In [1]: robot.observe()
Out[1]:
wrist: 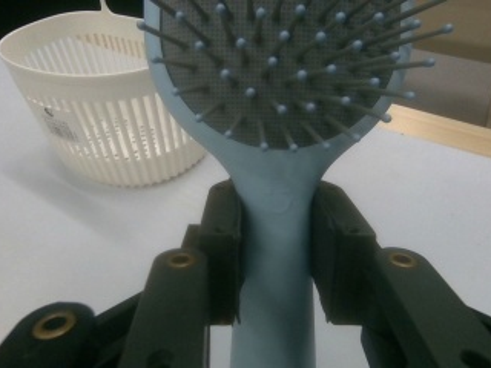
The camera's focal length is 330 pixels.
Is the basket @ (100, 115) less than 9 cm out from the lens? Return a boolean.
false
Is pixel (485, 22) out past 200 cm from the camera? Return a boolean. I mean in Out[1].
false
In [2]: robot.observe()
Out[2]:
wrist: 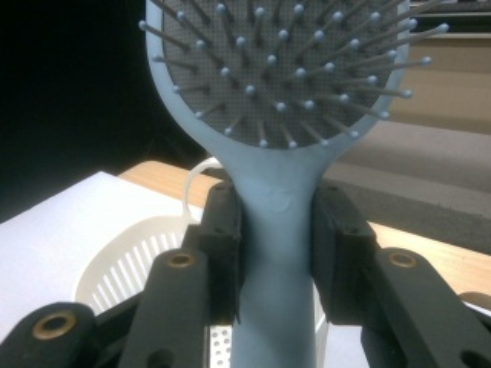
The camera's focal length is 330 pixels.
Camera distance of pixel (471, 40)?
124.8 cm
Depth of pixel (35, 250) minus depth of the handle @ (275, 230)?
31.6 cm
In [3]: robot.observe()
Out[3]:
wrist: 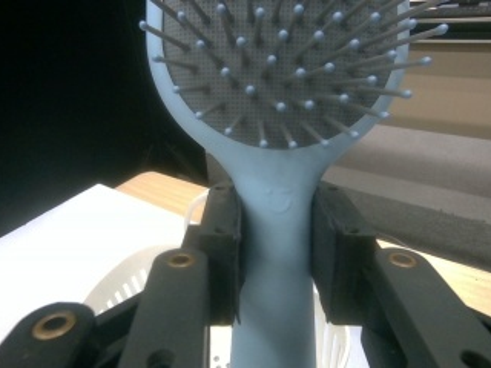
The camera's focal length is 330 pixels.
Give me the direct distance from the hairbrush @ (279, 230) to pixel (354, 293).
2.4 cm
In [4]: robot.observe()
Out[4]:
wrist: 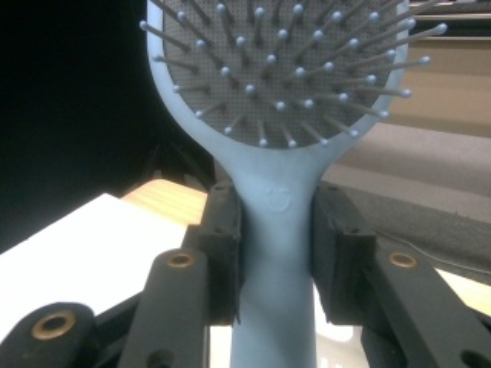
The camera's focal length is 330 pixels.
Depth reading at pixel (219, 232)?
7.8 cm
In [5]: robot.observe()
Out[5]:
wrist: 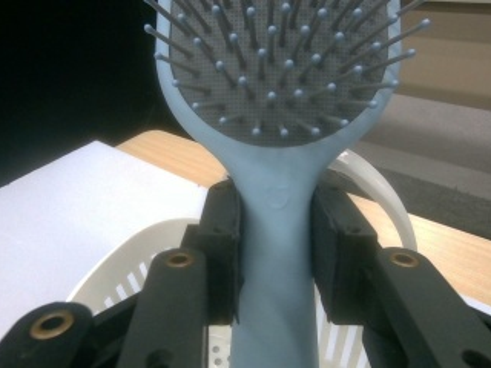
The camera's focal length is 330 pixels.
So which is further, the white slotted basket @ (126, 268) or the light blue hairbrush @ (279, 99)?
the white slotted basket
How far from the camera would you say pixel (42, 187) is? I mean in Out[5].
39.1 cm
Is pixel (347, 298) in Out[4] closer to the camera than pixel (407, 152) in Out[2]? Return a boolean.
true
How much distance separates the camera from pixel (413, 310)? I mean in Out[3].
5.6 cm
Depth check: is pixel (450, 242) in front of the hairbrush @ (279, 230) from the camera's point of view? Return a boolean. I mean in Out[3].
false
